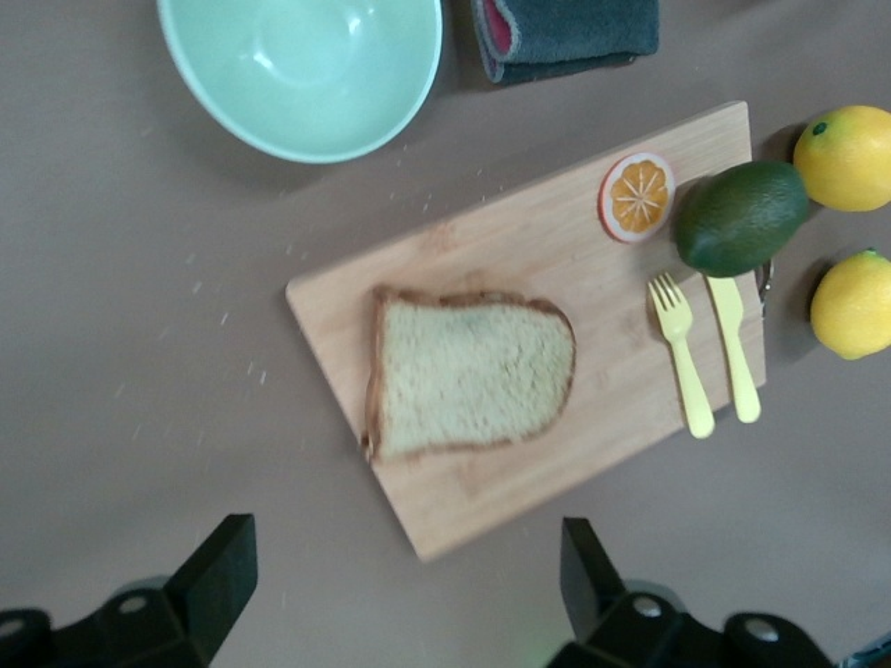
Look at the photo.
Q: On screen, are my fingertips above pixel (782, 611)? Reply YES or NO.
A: YES
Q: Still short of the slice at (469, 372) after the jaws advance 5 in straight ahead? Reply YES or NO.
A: YES
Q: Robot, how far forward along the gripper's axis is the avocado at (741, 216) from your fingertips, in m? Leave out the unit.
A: 0.173
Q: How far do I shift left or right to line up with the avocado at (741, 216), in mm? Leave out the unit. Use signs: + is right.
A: 190
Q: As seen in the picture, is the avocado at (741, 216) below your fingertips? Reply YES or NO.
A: NO
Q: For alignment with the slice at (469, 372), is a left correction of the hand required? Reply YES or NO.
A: NO
